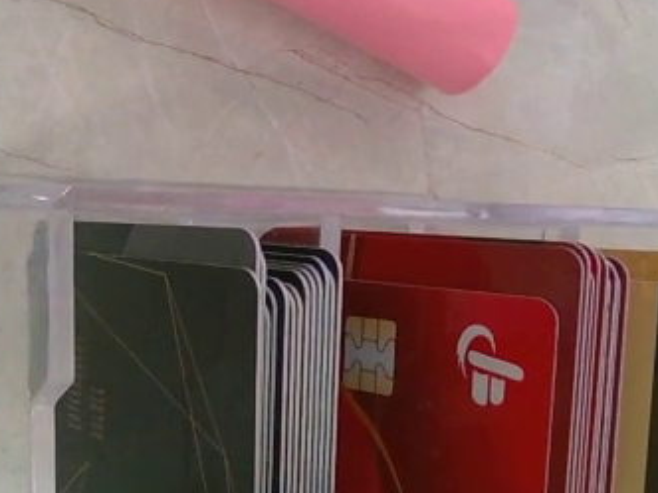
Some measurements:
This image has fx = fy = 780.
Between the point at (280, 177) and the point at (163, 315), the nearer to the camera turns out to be the point at (163, 315).
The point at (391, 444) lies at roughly 9.9 cm from the camera.
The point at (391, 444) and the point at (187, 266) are 3.5 cm apart.
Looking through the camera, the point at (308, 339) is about 9.2 cm away.
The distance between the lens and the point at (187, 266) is 9.2 cm.
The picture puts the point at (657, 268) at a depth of 10.0 cm.
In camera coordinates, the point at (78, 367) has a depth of 10.5 cm.
